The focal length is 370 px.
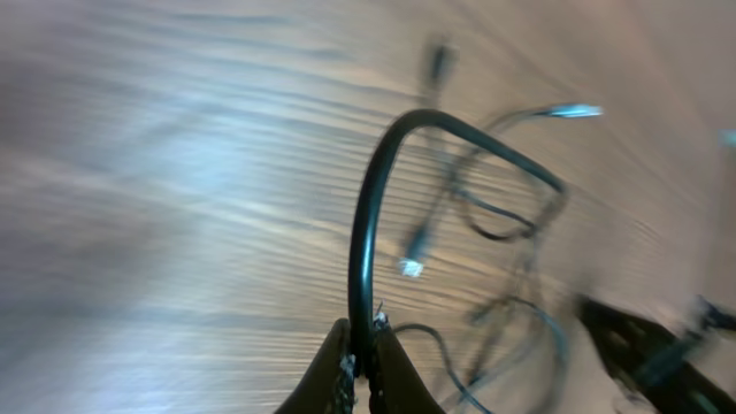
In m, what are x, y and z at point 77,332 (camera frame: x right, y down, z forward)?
(-0.155, 0.066, 0.196)

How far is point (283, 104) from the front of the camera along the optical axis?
0.798ft

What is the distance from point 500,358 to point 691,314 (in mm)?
658

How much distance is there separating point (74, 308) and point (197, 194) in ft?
0.28

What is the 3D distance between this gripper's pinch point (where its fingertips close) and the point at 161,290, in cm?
17.1

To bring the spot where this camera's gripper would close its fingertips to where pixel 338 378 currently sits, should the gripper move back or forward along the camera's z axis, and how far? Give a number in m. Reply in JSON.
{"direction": "back", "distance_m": 0.031}

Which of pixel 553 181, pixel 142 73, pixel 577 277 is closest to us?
pixel 142 73

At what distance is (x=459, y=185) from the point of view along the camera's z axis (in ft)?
1.13

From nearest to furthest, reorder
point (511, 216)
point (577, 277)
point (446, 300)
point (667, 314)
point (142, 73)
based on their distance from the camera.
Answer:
point (142, 73)
point (446, 300)
point (511, 216)
point (577, 277)
point (667, 314)

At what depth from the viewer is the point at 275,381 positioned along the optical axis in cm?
26.4

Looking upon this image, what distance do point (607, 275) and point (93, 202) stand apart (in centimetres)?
61.1

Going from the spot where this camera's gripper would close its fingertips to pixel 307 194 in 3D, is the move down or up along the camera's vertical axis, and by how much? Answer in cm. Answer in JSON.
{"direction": "up", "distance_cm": 4.3}

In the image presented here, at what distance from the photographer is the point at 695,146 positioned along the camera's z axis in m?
0.68

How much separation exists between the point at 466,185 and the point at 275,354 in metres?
0.22

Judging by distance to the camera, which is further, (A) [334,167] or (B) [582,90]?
(B) [582,90]

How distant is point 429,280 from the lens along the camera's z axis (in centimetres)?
33.8

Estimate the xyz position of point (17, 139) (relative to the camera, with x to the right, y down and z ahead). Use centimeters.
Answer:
(-16.5, -3.2, 17.4)

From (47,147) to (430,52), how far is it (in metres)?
0.26

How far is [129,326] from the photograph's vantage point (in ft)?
0.69

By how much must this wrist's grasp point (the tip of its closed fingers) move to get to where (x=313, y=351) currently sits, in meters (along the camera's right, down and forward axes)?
(-0.041, 0.073, 0.183)

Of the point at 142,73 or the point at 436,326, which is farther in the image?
the point at 436,326

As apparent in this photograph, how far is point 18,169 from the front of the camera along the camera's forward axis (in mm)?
176

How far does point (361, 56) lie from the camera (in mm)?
272

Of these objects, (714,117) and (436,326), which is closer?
(436,326)

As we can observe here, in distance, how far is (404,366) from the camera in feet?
0.23

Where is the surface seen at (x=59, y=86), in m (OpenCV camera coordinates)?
(-0.151, -0.059, 0.180)

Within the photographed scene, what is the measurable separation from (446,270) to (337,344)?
0.28 m
